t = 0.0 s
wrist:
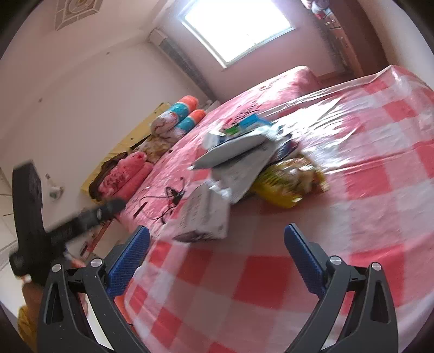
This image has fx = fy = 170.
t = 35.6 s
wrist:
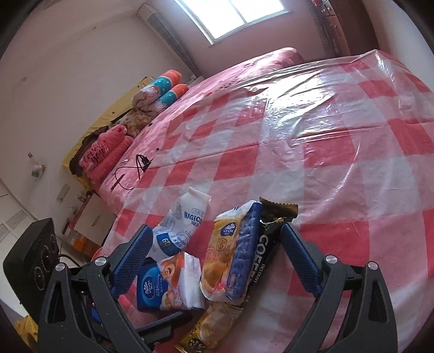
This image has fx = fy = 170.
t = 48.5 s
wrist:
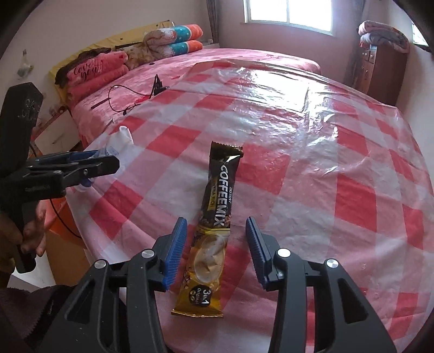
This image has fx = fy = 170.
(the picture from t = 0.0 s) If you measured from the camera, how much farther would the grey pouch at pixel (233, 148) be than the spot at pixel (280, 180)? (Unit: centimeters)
Approximately 4.9 centimeters.
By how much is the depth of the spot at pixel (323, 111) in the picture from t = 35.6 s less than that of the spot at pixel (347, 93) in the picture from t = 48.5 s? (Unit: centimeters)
10.9 centimeters.
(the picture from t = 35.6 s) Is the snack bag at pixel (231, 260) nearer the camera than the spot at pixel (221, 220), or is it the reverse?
The snack bag at pixel (231, 260).
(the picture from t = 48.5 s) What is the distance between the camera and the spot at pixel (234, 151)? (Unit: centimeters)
Approximately 15.7 centimeters.
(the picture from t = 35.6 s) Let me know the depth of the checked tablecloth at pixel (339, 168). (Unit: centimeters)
Approximately 12.3 centimeters.
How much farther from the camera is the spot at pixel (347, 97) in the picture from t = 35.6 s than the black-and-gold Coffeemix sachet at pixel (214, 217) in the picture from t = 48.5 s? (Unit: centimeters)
4.5 centimeters.
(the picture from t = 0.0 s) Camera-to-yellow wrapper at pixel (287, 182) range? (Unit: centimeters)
Approximately 15.9 centimeters.
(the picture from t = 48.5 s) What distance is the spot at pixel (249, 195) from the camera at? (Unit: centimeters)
Approximately 14.6 centimeters.
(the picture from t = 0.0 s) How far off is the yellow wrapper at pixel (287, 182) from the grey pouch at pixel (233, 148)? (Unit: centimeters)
Approximately 8.5 centimeters.
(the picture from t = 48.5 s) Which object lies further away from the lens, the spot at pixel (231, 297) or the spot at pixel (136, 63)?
The spot at pixel (136, 63).
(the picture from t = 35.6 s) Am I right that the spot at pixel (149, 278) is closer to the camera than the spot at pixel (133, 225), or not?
Yes.
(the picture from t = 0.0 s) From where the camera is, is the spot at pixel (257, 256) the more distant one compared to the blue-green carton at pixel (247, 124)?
No.
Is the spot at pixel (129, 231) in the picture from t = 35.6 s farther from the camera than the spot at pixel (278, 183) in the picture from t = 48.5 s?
Yes.
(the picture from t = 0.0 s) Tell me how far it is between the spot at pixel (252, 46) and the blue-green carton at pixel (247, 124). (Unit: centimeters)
Approximately 259.0 centimeters.
